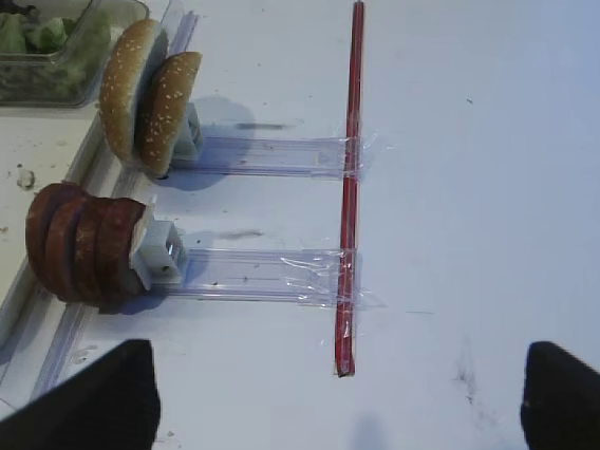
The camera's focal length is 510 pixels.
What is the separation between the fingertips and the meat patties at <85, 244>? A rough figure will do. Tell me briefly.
Around 8 inches to the meat patties at <85, 244>.
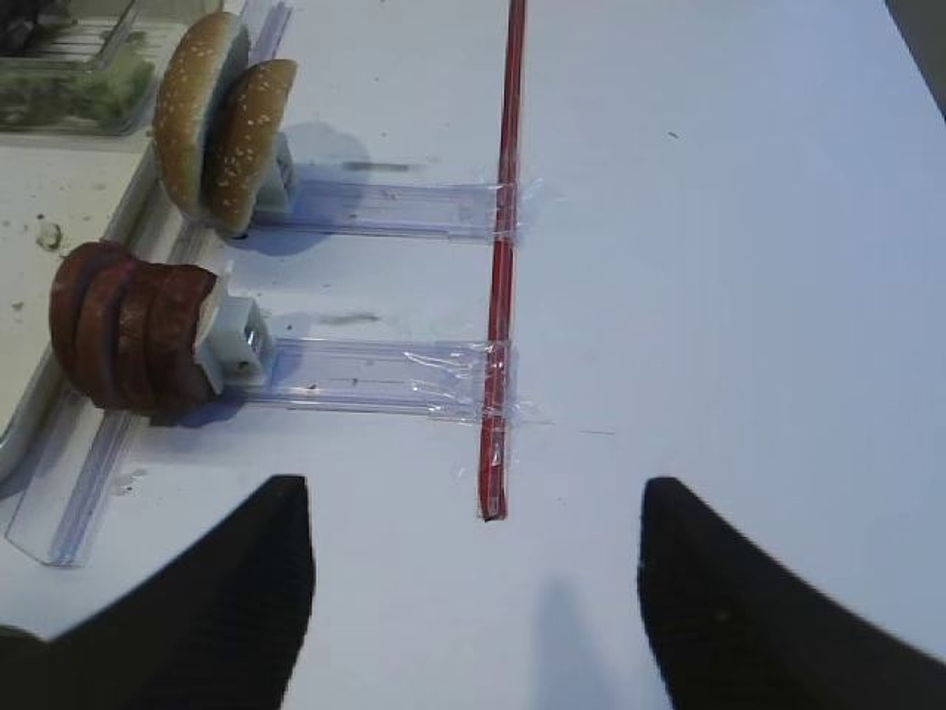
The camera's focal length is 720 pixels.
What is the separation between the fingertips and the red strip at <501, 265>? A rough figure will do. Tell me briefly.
Around 10 inches to the red strip at <501, 265>.
